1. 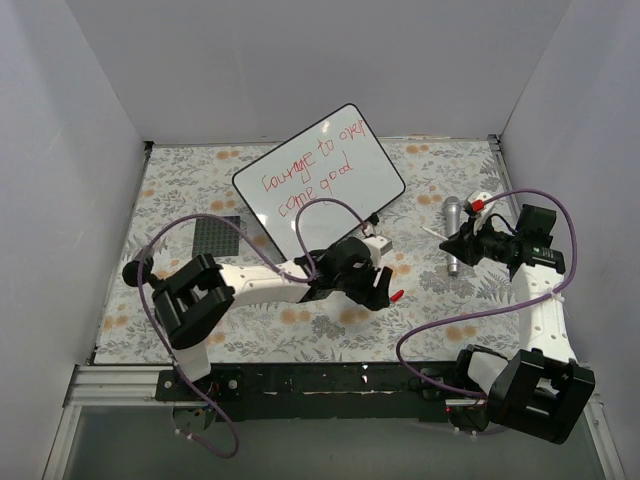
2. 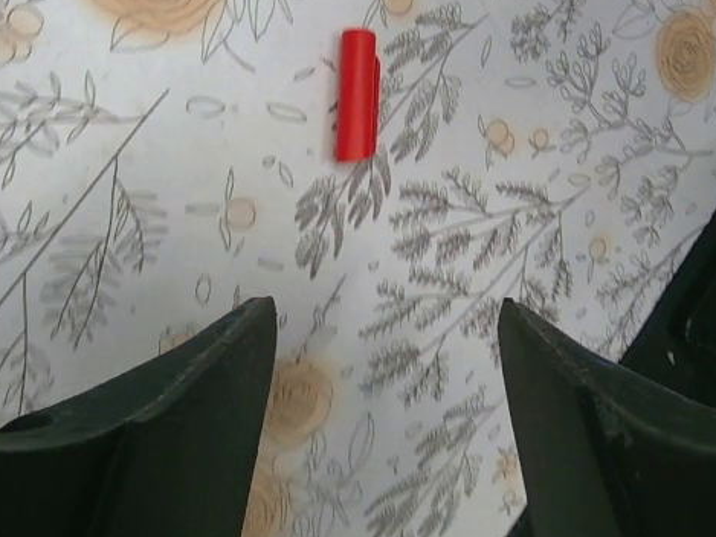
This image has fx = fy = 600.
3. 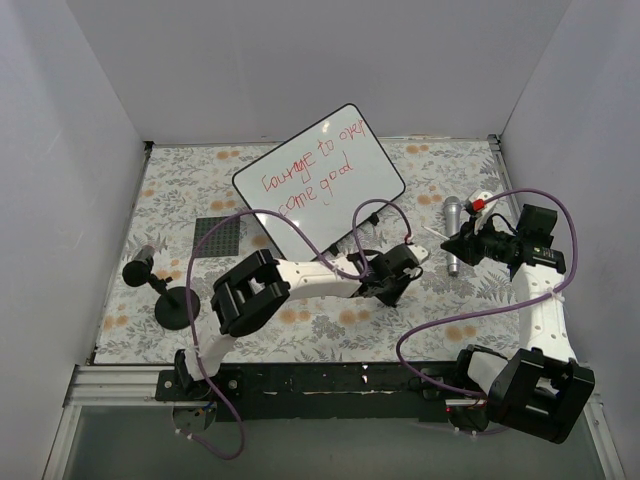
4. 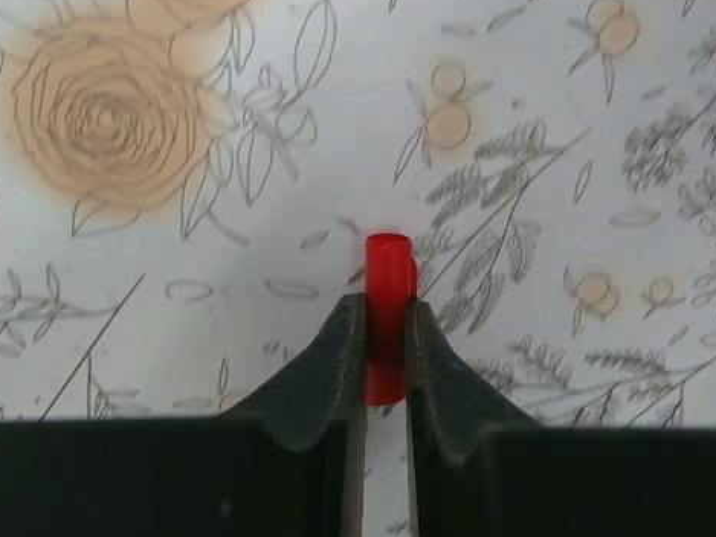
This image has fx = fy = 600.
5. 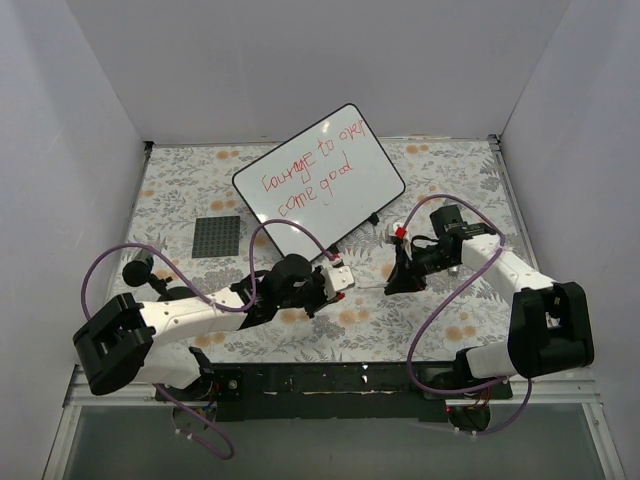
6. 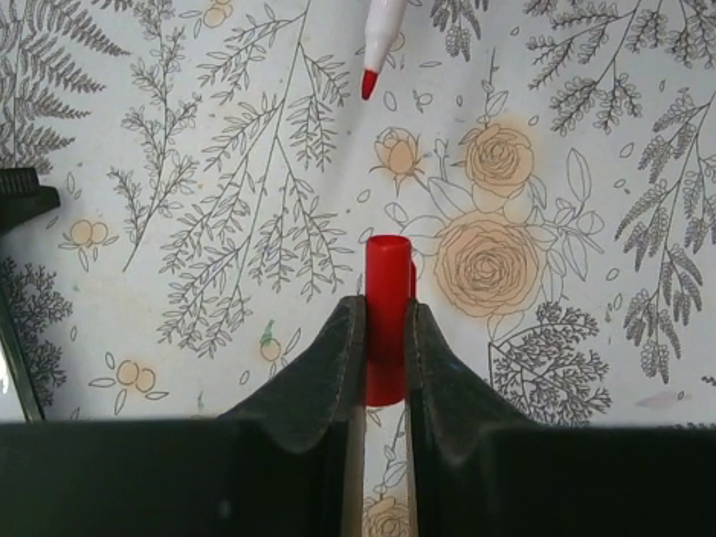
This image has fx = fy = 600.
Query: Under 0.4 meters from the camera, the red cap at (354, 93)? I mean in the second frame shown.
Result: Yes.
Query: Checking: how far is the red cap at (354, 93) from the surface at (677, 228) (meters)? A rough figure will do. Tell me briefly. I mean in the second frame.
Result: Roughly 0.17 meters.
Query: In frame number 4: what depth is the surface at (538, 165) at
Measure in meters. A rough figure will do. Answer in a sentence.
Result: It's 0.15 meters away.
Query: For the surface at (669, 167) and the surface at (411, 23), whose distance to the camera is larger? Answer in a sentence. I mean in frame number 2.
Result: It would be the surface at (669, 167).
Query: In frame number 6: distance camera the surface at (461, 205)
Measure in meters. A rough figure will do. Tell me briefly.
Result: Around 0.23 meters.
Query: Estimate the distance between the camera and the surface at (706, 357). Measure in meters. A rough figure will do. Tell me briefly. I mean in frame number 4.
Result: 0.17 meters.
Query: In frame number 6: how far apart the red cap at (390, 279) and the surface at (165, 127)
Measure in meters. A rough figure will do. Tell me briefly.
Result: Best guess: 0.15 meters.
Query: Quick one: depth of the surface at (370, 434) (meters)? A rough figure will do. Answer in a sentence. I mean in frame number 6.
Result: It's 0.23 meters away.
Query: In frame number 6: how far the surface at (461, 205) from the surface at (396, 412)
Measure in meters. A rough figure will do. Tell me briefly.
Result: Around 0.08 meters.
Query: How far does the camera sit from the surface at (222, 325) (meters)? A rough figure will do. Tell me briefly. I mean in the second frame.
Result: Somewhere near 0.13 meters.
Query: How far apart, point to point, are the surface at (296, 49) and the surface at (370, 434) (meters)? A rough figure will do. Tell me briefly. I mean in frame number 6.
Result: Just about 0.16 meters.
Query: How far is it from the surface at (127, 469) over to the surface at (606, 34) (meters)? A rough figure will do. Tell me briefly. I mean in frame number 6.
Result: ~0.24 meters
